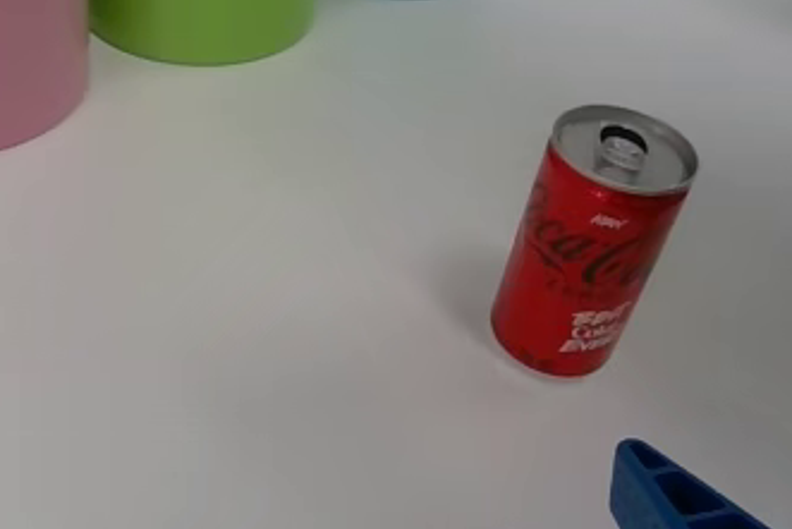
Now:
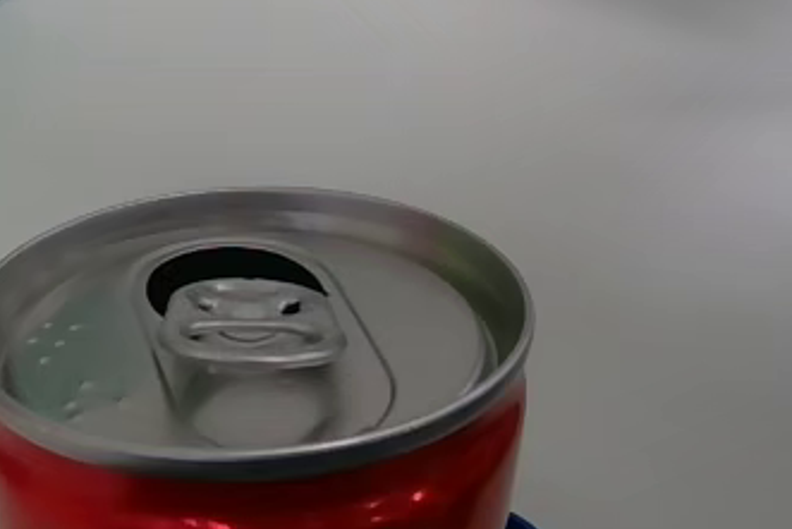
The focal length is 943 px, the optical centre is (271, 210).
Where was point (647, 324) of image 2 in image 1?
[782, 225]
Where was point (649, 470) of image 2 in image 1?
[746, 272]
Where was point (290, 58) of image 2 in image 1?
[637, 54]
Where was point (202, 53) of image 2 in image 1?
[585, 40]
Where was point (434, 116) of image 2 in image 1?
[713, 104]
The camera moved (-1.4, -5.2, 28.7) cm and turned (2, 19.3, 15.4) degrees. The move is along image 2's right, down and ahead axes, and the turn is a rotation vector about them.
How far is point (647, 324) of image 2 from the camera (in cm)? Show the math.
Same point in image 1: (782, 225)
Lens distortion: small
Corrected for the turn = (782, 225) rotated by (-2, -19.3, -15.4) degrees = (418, 173)
Disparity in x = 418 - 647 = -229 px
Pixels from centre = 418 - 271 = 147 px
Depth = (focal length * move right - pixels from centre * move ahead) / disparity = (943 * (-1.4) - 147 * 28.7) / (-229) = (-1320.2 - 4218.9) / (-229) = -5539.1 / (-229) = 24.2 cm
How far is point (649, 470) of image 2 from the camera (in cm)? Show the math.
Same point in image 1: (746, 272)
Lens distortion: small
Corrected for the turn = (746, 272) rotated by (-2, -19.3, -15.4) degrees = (401, 221)
Disparity in y = 221 - 470 = -249 px
Pixels from centre = 221 - 210 = 11 px
Depth = (focal length * move down - pixels from centre * move ahead) / disparity = (943 * (-5.2) - 11 * 28.7) / (-249) = (-4903.6 - 315.7) / (-249) = -5219.3 / (-249) = 21.0 cm
